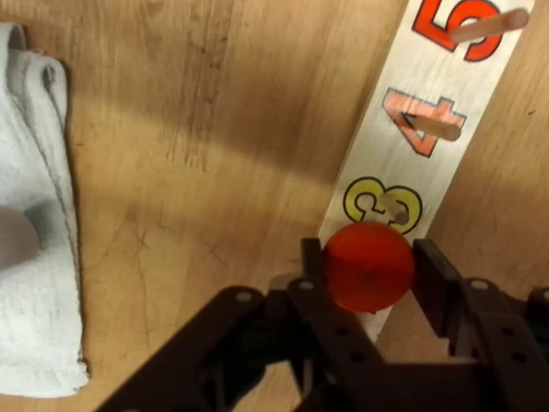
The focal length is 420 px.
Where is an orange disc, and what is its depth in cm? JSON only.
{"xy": [369, 266], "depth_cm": 15.9}
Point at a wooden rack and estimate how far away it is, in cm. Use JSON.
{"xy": [382, 163], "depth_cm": 21.5}
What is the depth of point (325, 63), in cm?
20.6
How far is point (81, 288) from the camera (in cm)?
24.3
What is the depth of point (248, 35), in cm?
20.2
